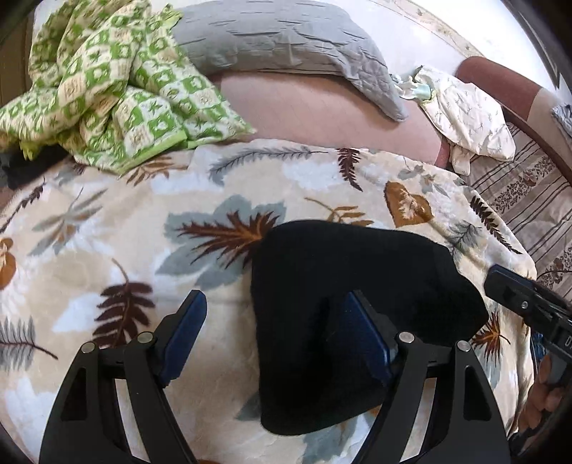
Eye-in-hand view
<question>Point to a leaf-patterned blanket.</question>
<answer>(x=125, y=243)</answer>
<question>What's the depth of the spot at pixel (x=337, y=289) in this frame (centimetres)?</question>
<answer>about 14.5 centimeters</answer>
